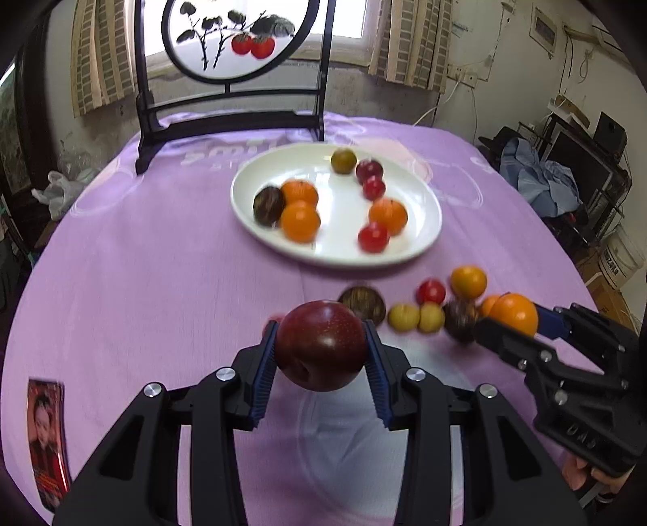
Between the spot at pixel (333, 130) and the spot at pixel (190, 152), the nearer to the camera turns out to be the spot at pixel (190, 152).
Between the spot at pixel (258, 186) and the spot at pixel (355, 84), the nearer to the camera turns out to be the spot at pixel (258, 186).
Between the spot at pixel (454, 101) and the spot at pixel (185, 243), the nearer to the camera turns out to be the spot at pixel (185, 243).
From where the picture was taken, the spot at pixel (464, 107) is about 92.2 cm away.
The distance separating the spot at pixel (185, 243) and the spot at pixel (355, 84) is roughly 102.8 cm.
The spot at pixel (258, 186) lies at a distance from the spot at pixel (454, 101) of about 119.2 cm.
The Euclidean distance from the spot at pixel (190, 152) to the spot at pixel (333, 130) measures 30.0 cm.
